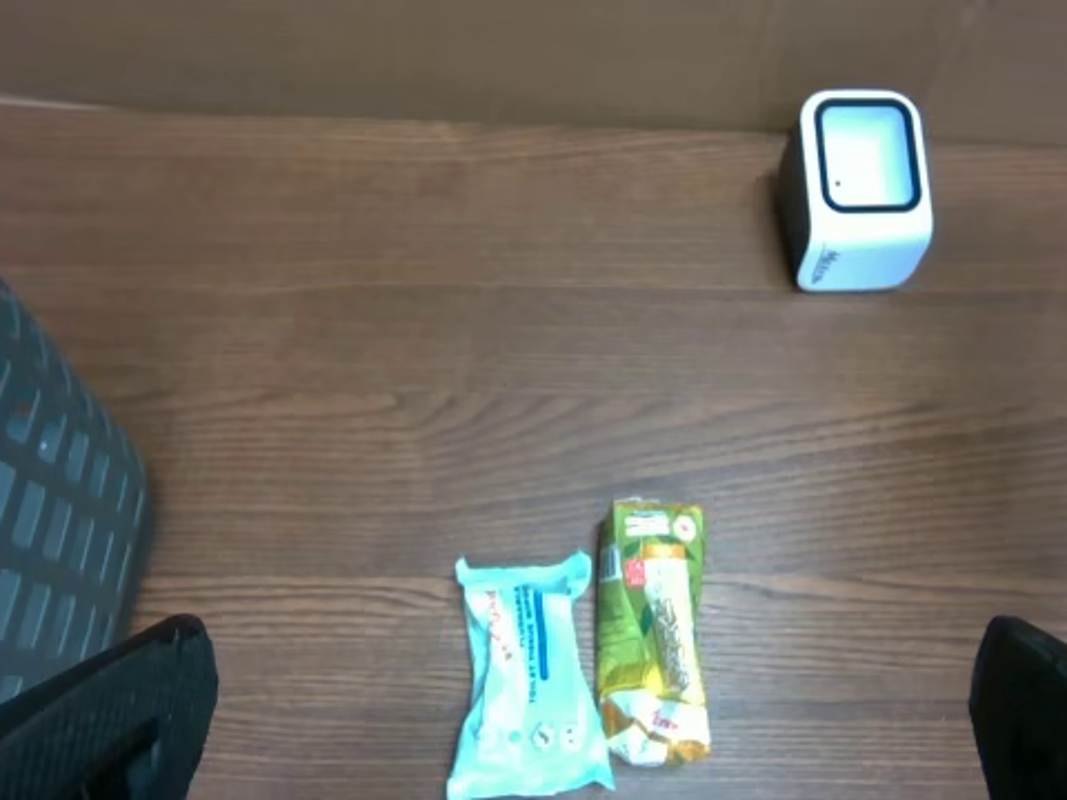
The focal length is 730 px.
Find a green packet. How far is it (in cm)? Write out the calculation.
Position in the image: (654, 532)
Edge pixels: (599, 634), (695, 632)
Size in pixels = sqrt((695 - 599)^2 + (634 - 632)^2) = 96 px
True size ≈ 5.2 cm
Depth = focal length * true size / size in pixels = 730 * 5.2 / 96 = 39.5 cm
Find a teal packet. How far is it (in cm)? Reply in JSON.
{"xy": [530, 754], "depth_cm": 36.6}
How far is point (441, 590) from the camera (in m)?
0.424
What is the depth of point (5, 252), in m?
0.504
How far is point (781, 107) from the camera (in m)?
0.592
